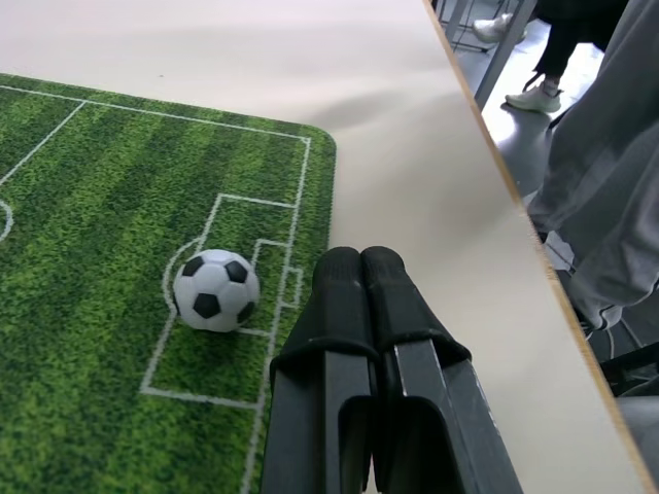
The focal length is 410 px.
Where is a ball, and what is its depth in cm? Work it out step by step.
Pixel: (216, 291)
Opposite edges: (173, 283), (258, 297)
Apparent size = sqrt((258 - 173)^2 + (297 - 283)^2) = 86 px
Physical size ≈ 2.4 cm
Distance = focal length * physical size / apparent size = 410 * 2.4 / 86 = 11.4 cm
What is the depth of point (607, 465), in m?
0.107
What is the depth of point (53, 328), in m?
0.115
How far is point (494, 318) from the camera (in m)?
0.138
